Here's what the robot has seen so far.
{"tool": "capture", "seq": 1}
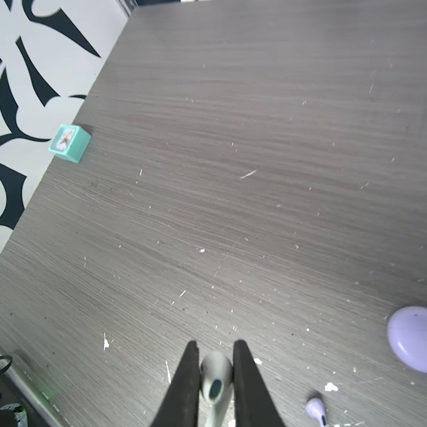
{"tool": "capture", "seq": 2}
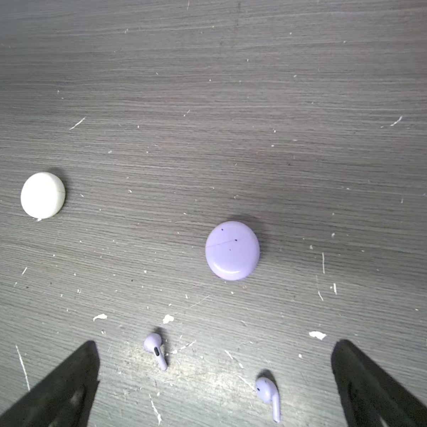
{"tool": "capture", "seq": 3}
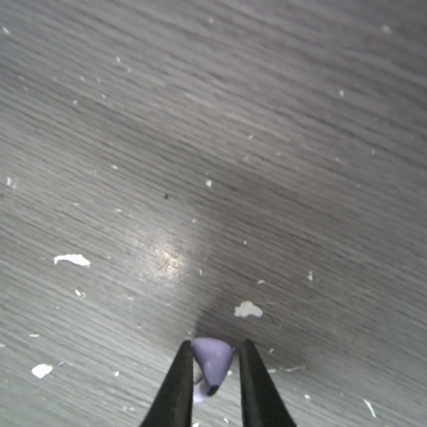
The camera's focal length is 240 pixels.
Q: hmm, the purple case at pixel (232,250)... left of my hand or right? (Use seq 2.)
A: right
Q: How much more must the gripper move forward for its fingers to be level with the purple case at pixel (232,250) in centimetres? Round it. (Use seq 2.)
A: 11
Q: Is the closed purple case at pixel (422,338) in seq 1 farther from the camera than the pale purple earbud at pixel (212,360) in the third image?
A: Yes.
